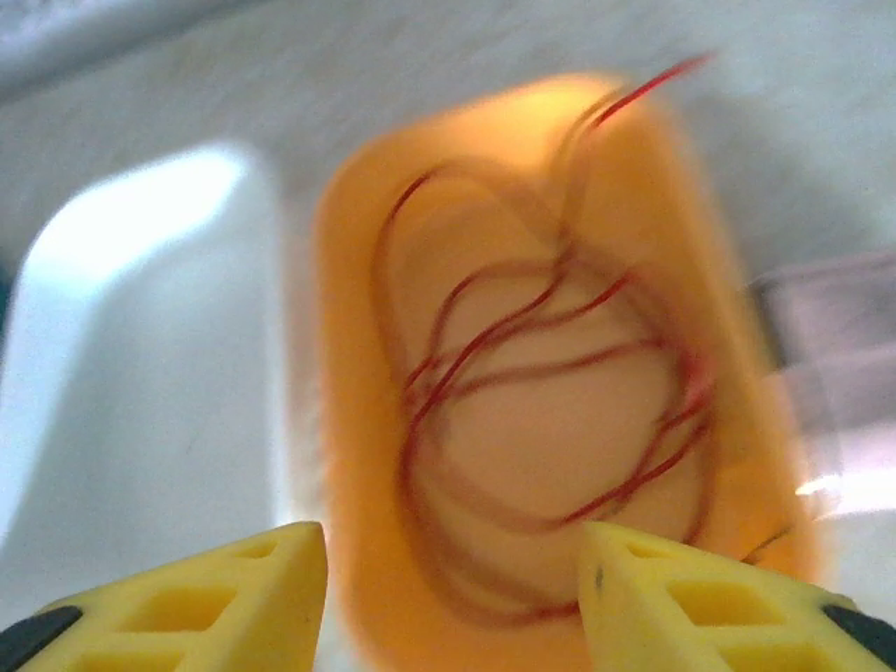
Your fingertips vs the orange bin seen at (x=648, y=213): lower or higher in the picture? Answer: Lower.
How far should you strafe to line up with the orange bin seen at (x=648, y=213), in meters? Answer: Right: 0.093 m.
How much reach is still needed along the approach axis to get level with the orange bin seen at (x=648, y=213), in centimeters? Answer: Approx. 18.7 cm.
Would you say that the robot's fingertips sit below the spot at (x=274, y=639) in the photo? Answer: No.
